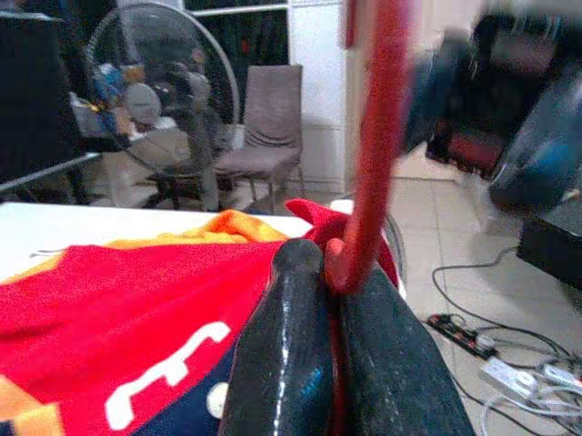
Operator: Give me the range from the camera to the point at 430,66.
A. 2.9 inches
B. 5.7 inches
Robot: B
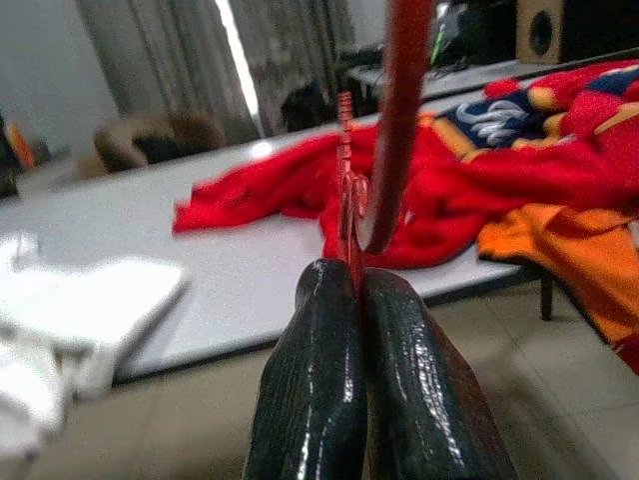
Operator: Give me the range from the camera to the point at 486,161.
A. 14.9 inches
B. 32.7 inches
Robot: A
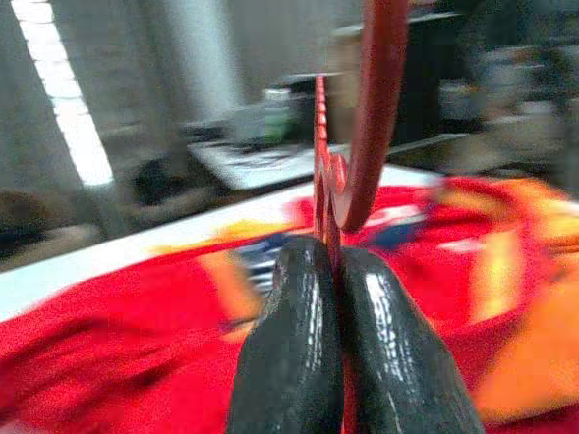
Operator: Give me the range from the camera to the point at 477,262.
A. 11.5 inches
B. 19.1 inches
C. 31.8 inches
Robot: A
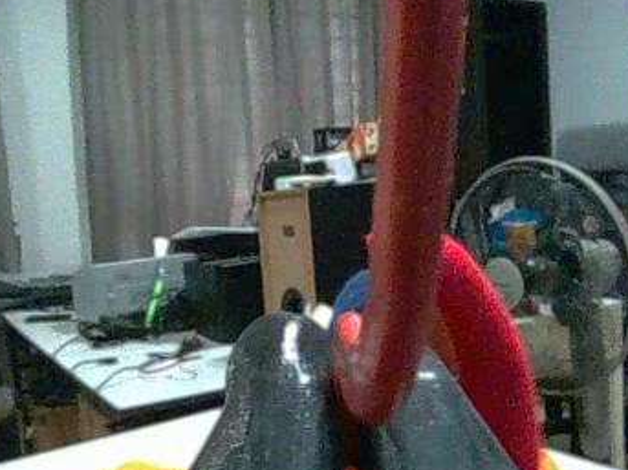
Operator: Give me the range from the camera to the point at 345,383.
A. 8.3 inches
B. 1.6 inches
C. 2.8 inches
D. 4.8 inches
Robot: C
